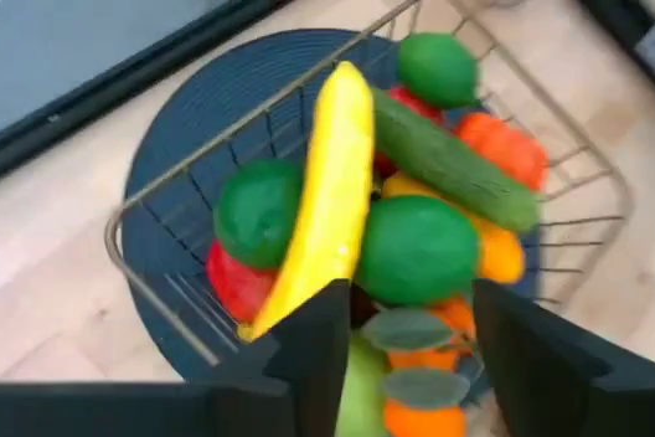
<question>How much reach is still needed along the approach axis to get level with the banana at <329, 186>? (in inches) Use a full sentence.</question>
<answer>For the fingertips to be even with the banana at <329, 186>, the arm must advance 4.2 in.</answer>
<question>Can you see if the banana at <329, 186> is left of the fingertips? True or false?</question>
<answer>true</answer>
